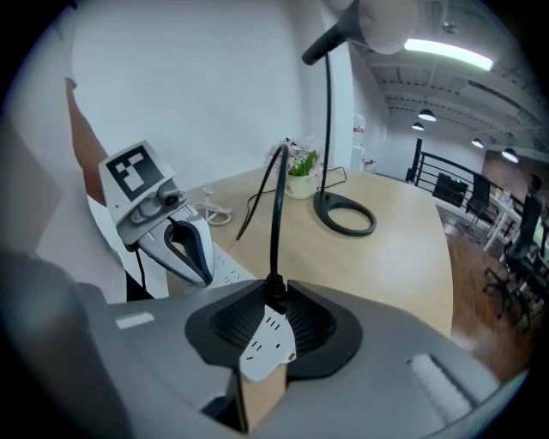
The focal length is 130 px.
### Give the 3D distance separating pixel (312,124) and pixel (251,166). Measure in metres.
~0.757 metres

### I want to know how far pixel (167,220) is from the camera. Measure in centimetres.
Roughly 14.1 centimetres from the viewpoint.

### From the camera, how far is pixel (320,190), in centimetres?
I'd say 43.6 centimetres.

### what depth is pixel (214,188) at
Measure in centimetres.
It's roughly 61.4 centimetres from the lens.

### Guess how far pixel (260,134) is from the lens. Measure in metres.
Roughly 0.803 metres.

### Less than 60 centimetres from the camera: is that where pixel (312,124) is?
no

